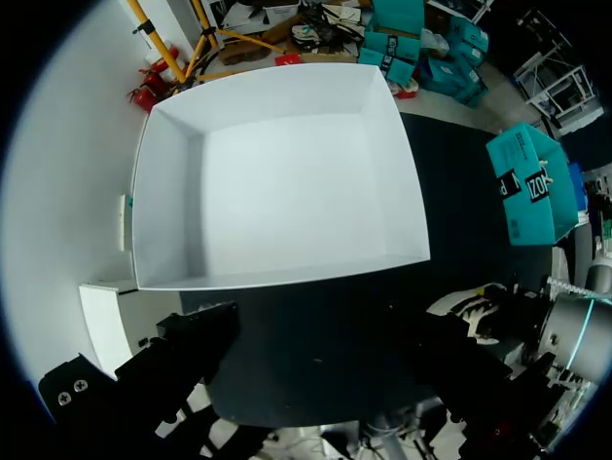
Operator: How distant is the point at <214, 153> from the point at <261, 150> (mm)? No need to be exact.
Robot: 98 millimetres
Operator: Estimate the distance between the camera and the point at <231, 352>. (in mm) No need to be exact.
Robot: 329 millimetres
Operator: Is the point at <340, 78> farther from the camera than the point at <261, 150>, or is it the other way around?
Robot: The point at <261, 150>
Operator: Estimate the distance between the camera and the point at <214, 153>. (in mm) No need to be exact.
Robot: 361 millimetres
